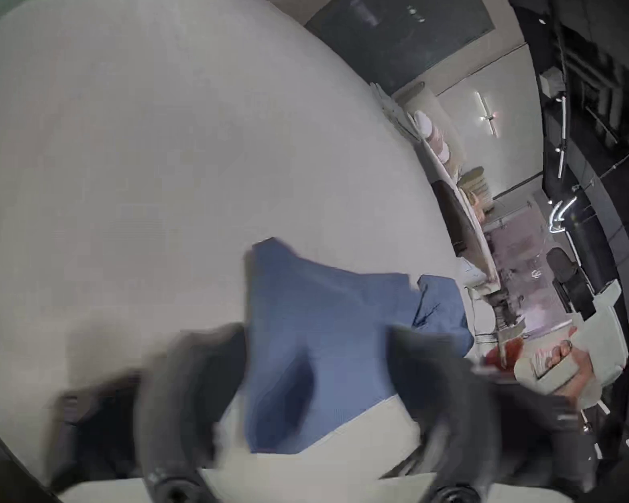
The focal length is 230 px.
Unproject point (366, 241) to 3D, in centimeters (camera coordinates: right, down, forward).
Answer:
(7.5, -1.4, 32.4)

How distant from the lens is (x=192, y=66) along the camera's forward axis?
19.3 centimetres

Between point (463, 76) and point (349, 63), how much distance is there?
161.4 centimetres

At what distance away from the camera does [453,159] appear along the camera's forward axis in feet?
9.40

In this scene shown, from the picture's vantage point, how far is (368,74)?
2.18 meters

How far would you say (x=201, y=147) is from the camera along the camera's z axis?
0.583ft

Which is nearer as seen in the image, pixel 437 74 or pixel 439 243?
pixel 439 243

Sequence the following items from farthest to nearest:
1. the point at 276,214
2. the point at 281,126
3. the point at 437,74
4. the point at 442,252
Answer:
the point at 437,74 > the point at 442,252 > the point at 281,126 > the point at 276,214

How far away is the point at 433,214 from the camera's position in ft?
2.48

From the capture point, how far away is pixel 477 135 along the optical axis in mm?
2846

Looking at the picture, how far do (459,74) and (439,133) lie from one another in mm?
945

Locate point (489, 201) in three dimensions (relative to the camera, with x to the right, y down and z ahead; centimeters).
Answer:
(430.9, -112.1, 441.2)

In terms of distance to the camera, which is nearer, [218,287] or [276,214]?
[218,287]

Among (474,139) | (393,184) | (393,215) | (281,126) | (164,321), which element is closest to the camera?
(164,321)

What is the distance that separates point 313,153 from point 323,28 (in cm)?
260.3

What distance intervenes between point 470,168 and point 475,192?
2.298 feet

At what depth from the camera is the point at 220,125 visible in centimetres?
20.1

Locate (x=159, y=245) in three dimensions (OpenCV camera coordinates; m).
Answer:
(-0.105, -0.001, 0.132)

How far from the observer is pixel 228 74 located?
0.24 meters

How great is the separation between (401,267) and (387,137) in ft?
1.82

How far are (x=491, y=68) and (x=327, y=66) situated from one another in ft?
10.54

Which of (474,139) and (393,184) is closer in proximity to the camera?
(393,184)

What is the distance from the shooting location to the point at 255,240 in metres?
0.19
